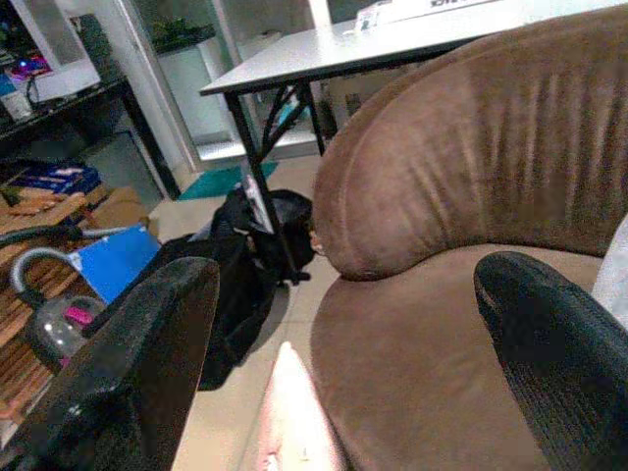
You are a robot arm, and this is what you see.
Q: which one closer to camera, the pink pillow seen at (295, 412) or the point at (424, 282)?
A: pink pillow seen at (295, 412)
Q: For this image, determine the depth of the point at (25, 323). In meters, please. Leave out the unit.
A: 1.149
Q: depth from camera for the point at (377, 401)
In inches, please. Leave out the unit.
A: 22.1
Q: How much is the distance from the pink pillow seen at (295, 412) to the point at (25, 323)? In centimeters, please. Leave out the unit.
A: 96.9
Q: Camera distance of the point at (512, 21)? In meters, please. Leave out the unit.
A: 0.815
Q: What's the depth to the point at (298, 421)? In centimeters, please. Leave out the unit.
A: 59.5
